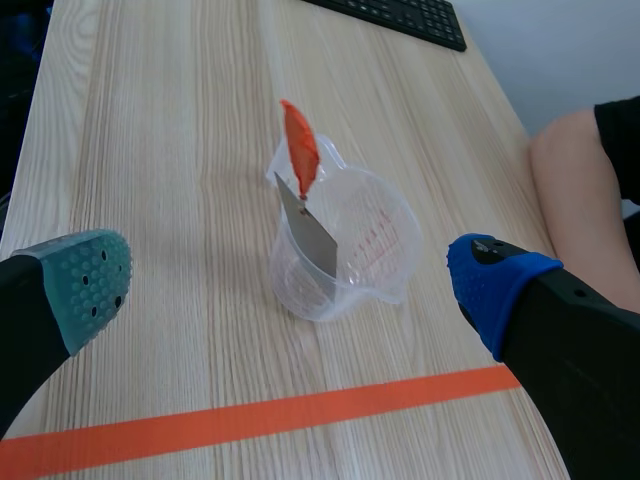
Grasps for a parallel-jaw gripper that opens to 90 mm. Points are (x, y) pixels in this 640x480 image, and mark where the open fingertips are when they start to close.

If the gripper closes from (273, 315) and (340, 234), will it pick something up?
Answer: Yes

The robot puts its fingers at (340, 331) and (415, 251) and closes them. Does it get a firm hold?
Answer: No

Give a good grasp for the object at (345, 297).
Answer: [[274, 184], [381, 146]]

